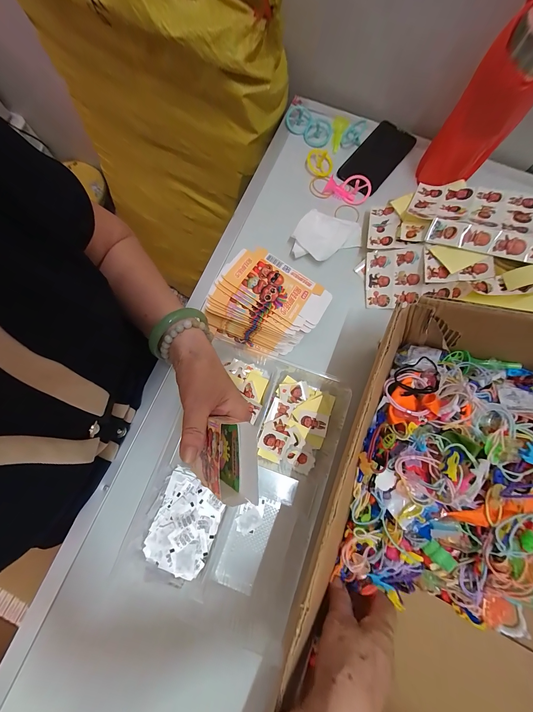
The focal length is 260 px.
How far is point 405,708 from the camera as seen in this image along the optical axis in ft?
0.936

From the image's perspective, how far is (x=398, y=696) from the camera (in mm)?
293

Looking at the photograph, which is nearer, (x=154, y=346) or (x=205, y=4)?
(x=154, y=346)

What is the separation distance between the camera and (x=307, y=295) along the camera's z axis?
14.85 inches

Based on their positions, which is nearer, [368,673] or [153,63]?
[368,673]

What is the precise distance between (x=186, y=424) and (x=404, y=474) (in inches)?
9.21

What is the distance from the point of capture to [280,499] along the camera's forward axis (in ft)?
1.081

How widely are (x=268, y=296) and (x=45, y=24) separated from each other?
24.78 inches

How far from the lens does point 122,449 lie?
37.3cm

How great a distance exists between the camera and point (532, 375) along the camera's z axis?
0.300 metres

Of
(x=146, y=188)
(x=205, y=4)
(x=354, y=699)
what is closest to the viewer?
(x=354, y=699)

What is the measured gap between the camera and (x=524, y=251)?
33.3cm

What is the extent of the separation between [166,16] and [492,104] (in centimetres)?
43.9

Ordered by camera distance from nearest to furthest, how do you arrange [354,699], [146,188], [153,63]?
[354,699]
[153,63]
[146,188]

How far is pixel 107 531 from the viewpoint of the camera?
0.362 meters

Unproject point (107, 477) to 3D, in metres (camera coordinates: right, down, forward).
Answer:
(-0.220, 0.168, 0.362)

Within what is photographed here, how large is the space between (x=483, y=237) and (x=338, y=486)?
37.1 centimetres

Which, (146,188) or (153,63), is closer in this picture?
(153,63)

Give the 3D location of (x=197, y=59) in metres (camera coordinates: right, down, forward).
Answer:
(-0.100, -0.426, 0.376)

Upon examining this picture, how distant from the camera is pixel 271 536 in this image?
354 mm

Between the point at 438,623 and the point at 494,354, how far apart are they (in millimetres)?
354

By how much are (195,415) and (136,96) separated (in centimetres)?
63.5

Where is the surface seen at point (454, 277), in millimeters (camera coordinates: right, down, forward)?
(261, -109, 362)
